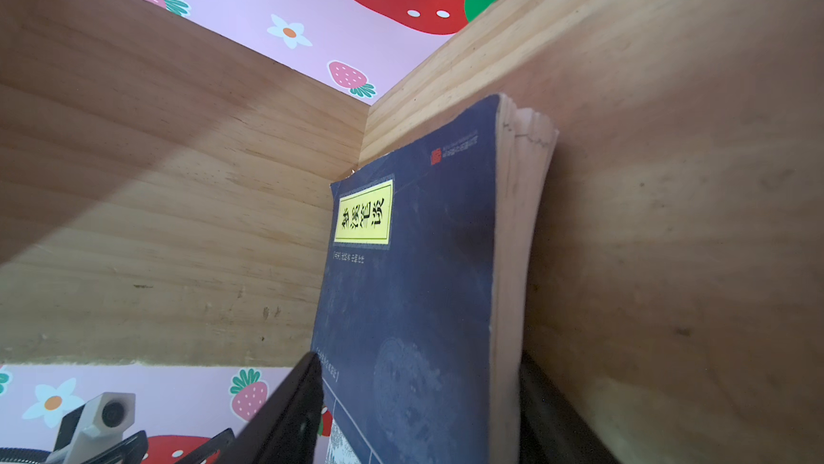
> Which direction, left or right, aligns the end effector with the yellow label at pixel (364, 213)?
Left
> What's the distance to the yellow label at pixel (364, 213) from the camera position (m)?
0.183 meters
